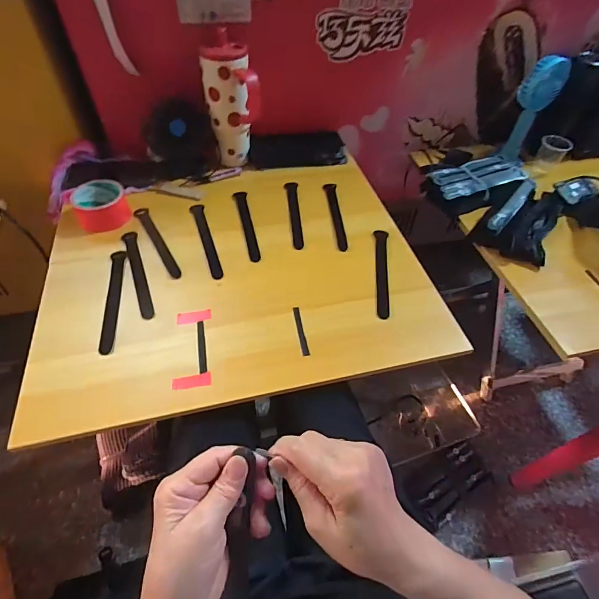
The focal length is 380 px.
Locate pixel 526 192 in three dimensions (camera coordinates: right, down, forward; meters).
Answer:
(0.430, -0.203, 0.715)

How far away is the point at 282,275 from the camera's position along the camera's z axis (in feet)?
2.005

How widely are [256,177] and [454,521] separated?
0.913 m

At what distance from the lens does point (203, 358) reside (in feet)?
1.672

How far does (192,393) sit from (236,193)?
1.385 ft

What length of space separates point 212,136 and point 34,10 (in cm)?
33.4

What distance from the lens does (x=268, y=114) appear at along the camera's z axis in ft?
3.361

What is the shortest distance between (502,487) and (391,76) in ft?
3.403

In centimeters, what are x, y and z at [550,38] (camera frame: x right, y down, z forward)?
(51.3, -53.4, 76.8)

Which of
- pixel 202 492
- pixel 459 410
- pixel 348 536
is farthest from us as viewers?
pixel 459 410

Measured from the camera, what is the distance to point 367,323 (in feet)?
1.809

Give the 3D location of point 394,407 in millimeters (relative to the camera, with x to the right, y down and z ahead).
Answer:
(264, 303, 1055)

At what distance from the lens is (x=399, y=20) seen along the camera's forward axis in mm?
721

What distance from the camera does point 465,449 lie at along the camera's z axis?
0.918 m

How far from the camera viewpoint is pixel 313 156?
0.814 m

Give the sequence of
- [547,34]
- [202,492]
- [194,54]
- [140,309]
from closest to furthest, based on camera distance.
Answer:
1. [202,492]
2. [140,309]
3. [194,54]
4. [547,34]

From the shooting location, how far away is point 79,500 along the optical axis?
2.984 feet

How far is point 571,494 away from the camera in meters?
0.955

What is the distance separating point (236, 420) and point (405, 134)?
0.792m

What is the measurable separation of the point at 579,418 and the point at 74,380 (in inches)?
50.65

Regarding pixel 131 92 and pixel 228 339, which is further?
pixel 131 92

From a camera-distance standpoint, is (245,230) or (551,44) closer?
(245,230)
